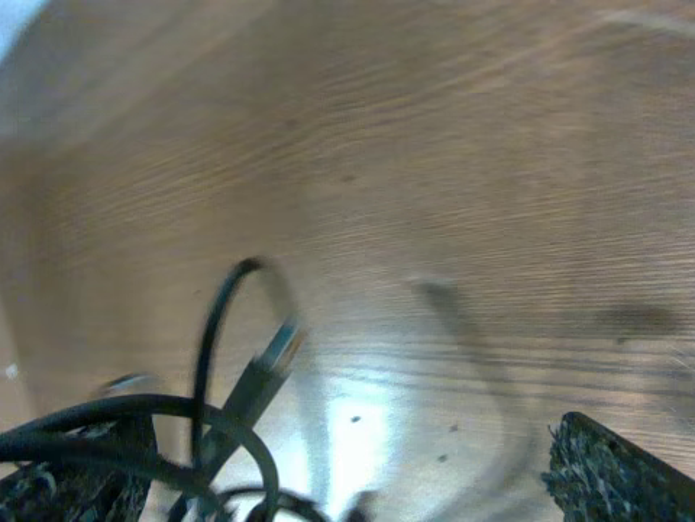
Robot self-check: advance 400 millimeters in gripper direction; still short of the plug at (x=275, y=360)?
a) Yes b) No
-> b
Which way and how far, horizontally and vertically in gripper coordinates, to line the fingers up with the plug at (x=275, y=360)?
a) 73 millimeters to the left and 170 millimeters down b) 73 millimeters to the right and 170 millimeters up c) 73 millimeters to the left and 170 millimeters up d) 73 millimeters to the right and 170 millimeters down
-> a
